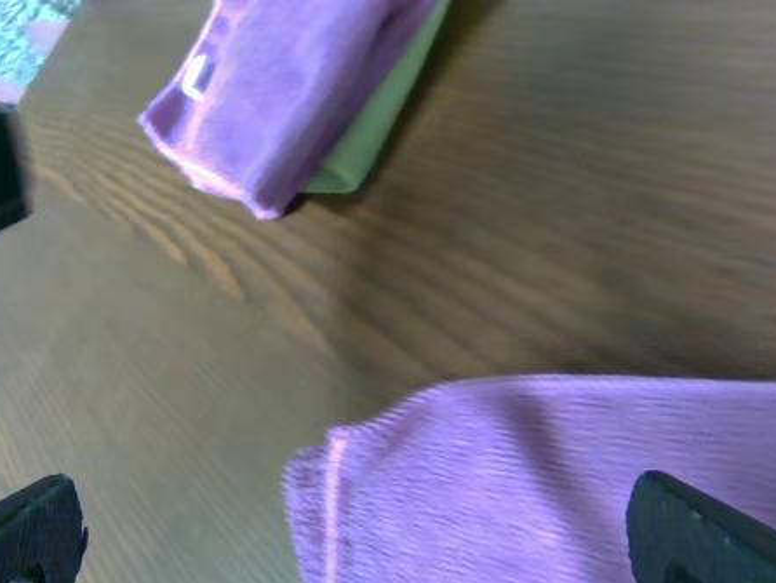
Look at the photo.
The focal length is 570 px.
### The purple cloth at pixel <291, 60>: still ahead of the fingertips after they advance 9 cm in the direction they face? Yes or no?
yes

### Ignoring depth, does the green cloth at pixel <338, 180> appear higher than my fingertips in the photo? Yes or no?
yes

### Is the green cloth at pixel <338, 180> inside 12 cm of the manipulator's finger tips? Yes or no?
no

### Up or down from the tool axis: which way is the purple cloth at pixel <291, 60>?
up

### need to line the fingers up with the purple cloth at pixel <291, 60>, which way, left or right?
left

